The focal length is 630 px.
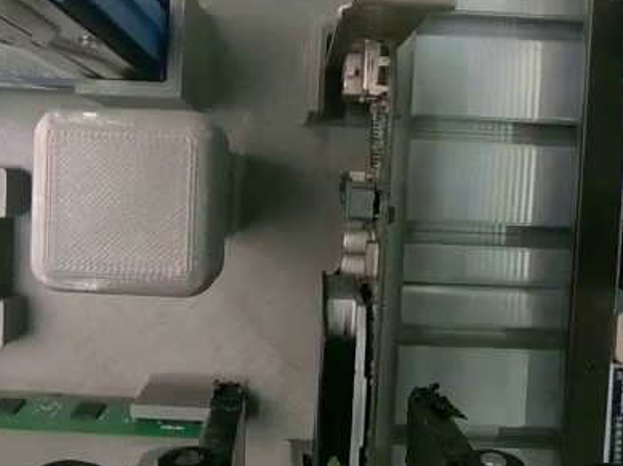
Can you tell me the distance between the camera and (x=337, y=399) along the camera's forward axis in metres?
0.166

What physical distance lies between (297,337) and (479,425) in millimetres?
80

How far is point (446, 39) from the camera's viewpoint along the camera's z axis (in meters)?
0.240

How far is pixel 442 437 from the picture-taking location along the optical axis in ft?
0.401

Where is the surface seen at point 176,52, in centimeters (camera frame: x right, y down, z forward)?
(-4.2, -5.6, 19.3)

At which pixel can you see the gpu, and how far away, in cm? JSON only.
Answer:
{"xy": [353, 303], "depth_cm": 16.7}

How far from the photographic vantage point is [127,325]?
239 mm

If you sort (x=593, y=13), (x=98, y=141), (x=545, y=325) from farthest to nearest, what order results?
(x=545, y=325), (x=593, y=13), (x=98, y=141)

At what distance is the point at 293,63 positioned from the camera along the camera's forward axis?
0.232m

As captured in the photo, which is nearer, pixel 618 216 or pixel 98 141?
pixel 98 141

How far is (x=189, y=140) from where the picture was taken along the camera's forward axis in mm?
96

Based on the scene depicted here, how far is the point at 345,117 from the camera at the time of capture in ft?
0.754

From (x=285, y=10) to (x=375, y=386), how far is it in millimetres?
142

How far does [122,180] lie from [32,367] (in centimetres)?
17.4

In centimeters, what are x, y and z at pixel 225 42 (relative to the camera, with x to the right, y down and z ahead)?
(-3.2, -7.1, 23.1)

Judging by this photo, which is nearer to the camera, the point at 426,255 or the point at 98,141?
the point at 98,141

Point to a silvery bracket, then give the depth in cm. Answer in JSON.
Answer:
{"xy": [385, 4], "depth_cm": 11.6}

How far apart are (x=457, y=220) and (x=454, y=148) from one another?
28 mm

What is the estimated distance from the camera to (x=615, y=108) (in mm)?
225
